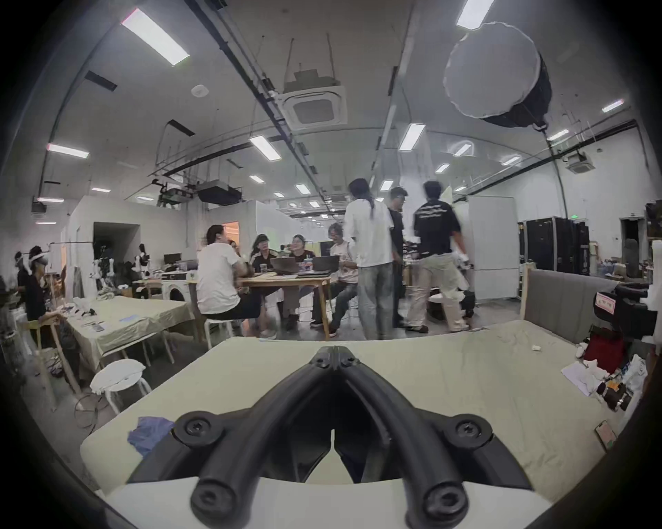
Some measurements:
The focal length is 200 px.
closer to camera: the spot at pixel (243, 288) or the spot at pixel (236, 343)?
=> The spot at pixel (236, 343) is nearer the lens.
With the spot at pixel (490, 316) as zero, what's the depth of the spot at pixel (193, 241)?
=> It's 405 centimetres farther away.
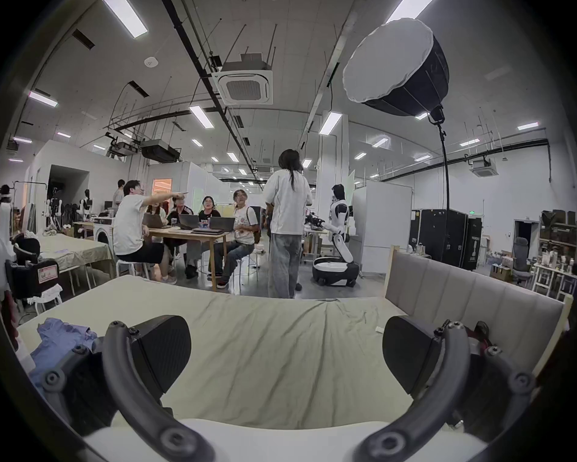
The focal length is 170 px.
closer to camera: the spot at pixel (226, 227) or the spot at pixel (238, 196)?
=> The spot at pixel (226, 227) is nearer the lens.
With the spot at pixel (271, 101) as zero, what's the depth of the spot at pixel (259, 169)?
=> It's 554 centimetres farther away.
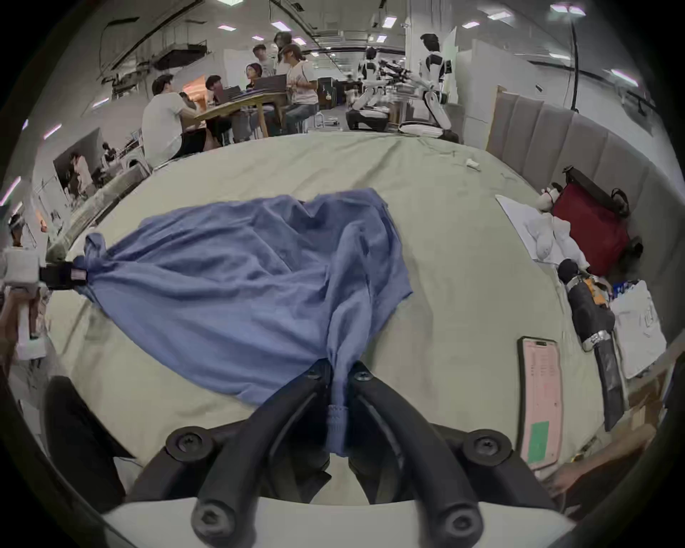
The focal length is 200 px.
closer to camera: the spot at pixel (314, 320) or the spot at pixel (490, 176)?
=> The spot at pixel (314, 320) is nearer the lens.
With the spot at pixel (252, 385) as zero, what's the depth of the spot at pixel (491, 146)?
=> It's 54 centimetres farther away.
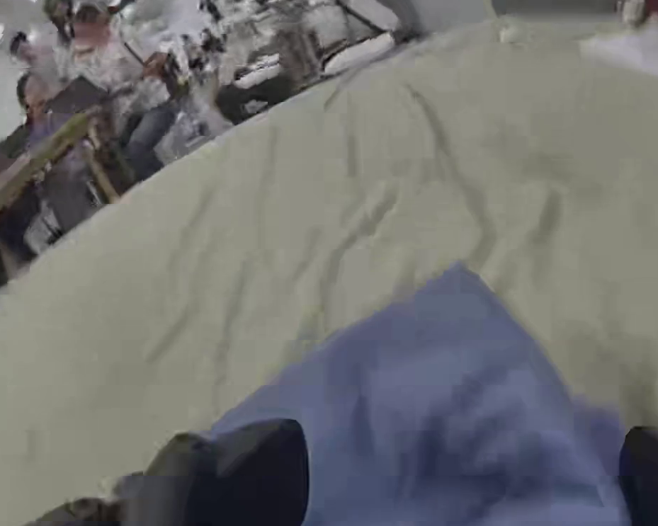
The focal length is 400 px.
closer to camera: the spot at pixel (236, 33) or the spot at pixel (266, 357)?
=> The spot at pixel (266, 357) is nearer the lens.
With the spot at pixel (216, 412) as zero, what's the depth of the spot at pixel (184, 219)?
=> It's 32 centimetres farther away.
